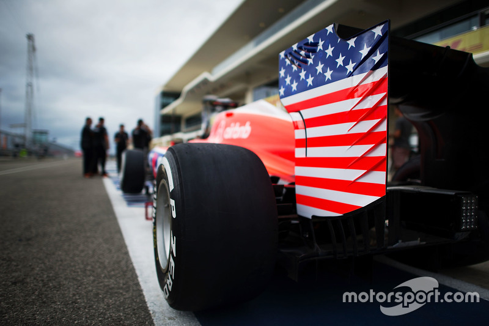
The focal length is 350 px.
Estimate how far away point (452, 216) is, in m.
1.529
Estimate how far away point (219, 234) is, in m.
1.330
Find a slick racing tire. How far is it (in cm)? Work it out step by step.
Position in the image: (213, 225)
Endpoints: (211, 307), (214, 144)
Size in pixels = √((214 − 211)² + (307 − 144)²) = 163 px
Physical size ≈ 65.0 cm
Distance from the camera = focal length × physical size ÷ size in pixels = 350 × 65.0 ÷ 163 = 139.6 cm
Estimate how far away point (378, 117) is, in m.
1.238
